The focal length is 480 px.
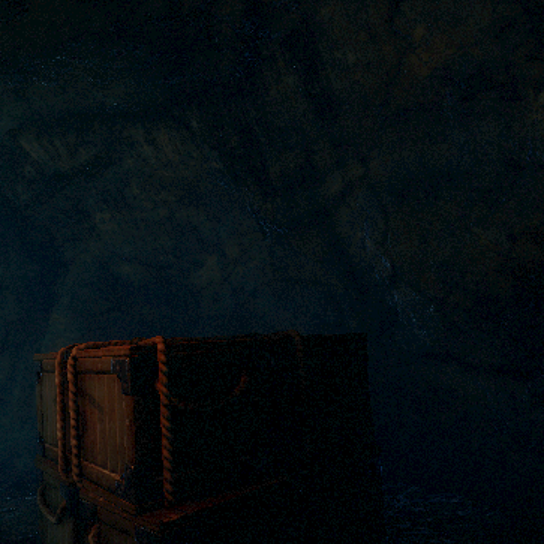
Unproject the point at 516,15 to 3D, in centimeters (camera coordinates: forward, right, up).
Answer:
(419, 201, 210)

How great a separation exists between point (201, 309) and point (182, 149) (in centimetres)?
295

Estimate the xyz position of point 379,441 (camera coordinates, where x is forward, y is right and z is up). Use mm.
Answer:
(5607, 1271, -2023)

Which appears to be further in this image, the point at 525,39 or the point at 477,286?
the point at 477,286

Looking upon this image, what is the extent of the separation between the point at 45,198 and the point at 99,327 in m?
2.35

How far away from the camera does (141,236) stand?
26.9ft

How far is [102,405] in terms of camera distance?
9.51ft

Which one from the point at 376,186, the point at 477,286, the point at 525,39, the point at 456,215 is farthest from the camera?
the point at 376,186

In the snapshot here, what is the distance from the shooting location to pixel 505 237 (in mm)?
4429

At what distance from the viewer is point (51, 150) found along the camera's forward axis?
7.20 meters

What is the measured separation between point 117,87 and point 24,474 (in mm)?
5700

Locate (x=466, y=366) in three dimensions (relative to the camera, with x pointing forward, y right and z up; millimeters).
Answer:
(5420, 2186, -1082)

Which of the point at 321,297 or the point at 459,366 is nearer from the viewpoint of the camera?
the point at 459,366

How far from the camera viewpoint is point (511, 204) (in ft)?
14.7

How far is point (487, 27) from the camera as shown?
432cm

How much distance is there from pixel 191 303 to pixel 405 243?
4613 millimetres

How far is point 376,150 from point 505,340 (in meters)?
2.79

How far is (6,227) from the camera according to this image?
341 inches

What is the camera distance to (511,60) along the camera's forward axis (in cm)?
436

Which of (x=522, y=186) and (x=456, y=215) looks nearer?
(x=522, y=186)

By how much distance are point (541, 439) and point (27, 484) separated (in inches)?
248

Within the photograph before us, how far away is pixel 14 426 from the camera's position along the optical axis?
7775mm

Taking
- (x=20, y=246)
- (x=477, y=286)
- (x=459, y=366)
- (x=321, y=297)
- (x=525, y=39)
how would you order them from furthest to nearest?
1. (x=20, y=246)
2. (x=321, y=297)
3. (x=459, y=366)
4. (x=477, y=286)
5. (x=525, y=39)
